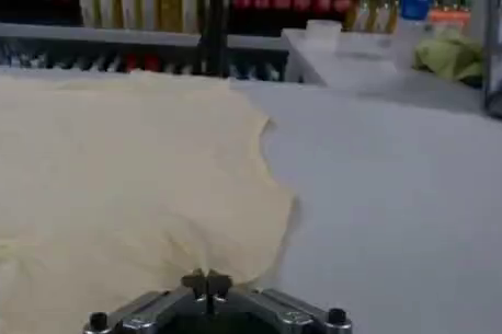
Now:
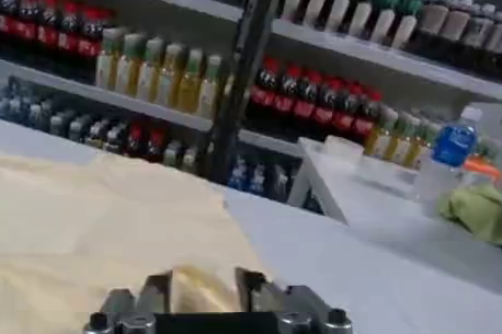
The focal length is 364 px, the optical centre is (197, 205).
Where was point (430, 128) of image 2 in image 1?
out of view
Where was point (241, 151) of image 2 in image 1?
[231, 58]
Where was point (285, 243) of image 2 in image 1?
[279, 107]
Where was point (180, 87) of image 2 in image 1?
[162, 7]
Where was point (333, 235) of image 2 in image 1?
[316, 96]
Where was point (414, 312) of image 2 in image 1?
[377, 130]
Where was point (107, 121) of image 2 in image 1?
[104, 58]
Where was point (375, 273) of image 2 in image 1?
[349, 113]
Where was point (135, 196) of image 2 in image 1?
[162, 98]
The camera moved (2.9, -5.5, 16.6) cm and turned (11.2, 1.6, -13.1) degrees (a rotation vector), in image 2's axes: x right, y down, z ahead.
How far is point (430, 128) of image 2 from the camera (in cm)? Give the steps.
Match in image 1: out of view, so can't triangulate
Depth ≈ 121.1 cm
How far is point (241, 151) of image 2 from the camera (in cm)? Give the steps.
Match in image 1: (231, 58)
Lens distortion: small
With the camera's turn undone = (231, 58) rotated by (-11.2, -1.6, 13.1) degrees = (242, 145)
Parallax in y = 145 − 151 = -6 px, too small to triangulate
Depth ≈ 145.4 cm
